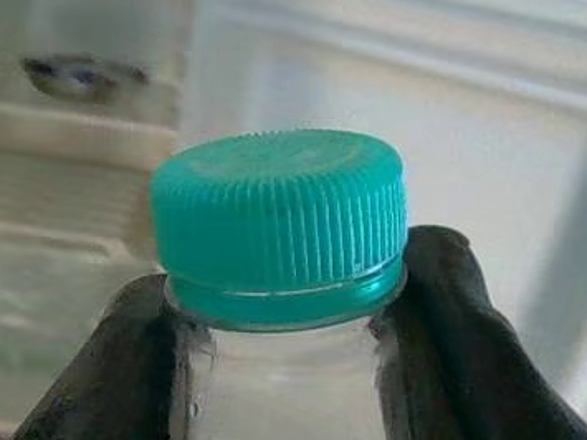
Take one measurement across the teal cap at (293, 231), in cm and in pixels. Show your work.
True span ~ 2.8 cm
Endpoints: (156, 241), (409, 223)
Span in pixels = sqrt((409 - 156)**2 + (241 - 223)**2) = 254 px
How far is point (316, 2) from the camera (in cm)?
46.4
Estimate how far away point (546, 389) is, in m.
0.066
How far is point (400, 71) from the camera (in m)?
0.478
